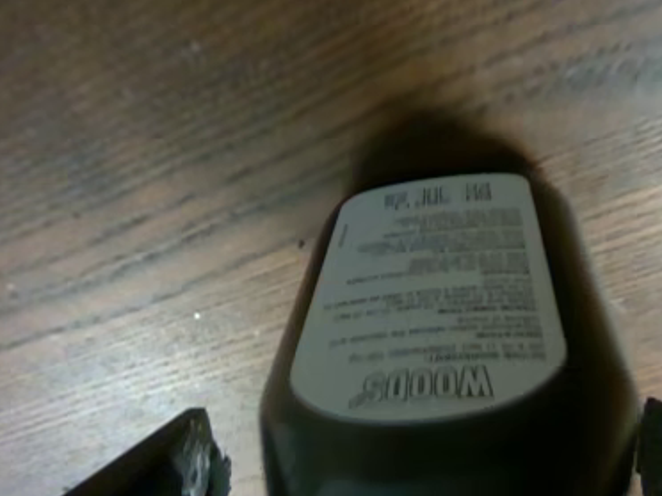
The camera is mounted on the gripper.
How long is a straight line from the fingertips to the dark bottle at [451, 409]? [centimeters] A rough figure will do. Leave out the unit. 3
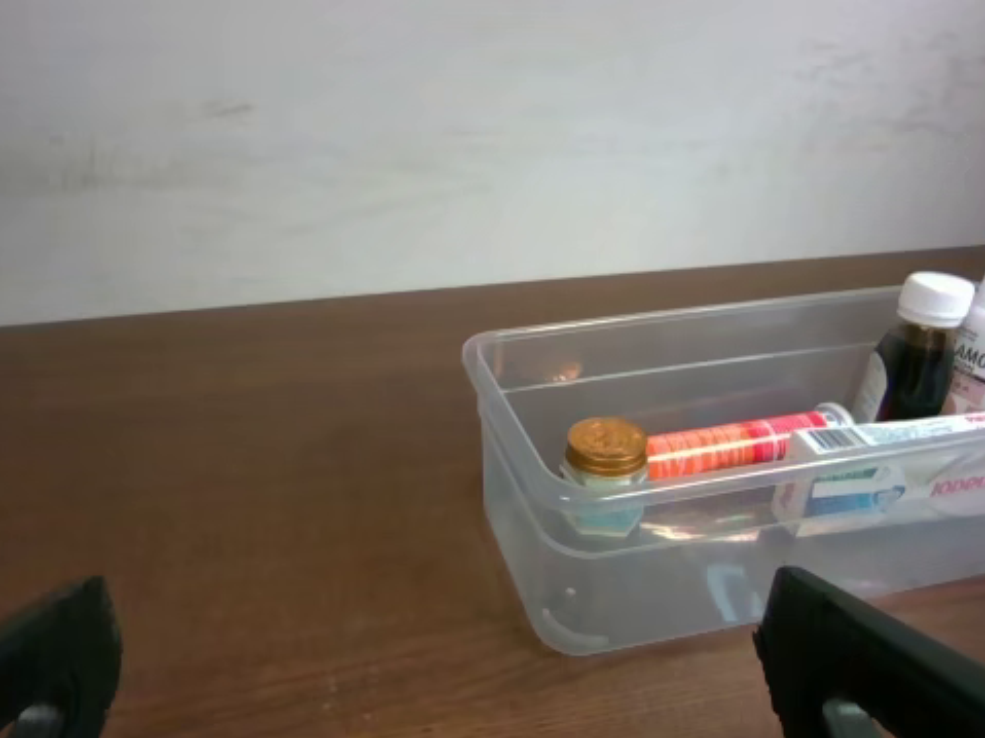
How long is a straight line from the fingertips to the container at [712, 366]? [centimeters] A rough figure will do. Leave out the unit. 31
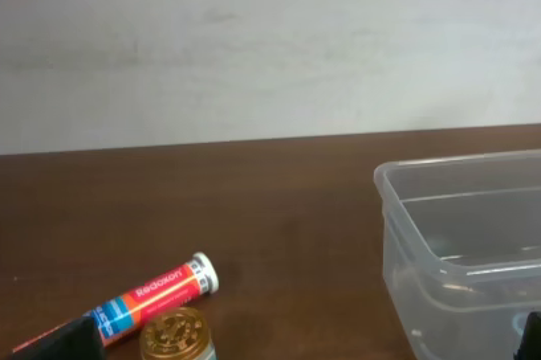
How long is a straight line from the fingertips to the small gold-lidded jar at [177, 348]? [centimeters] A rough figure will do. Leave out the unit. 18
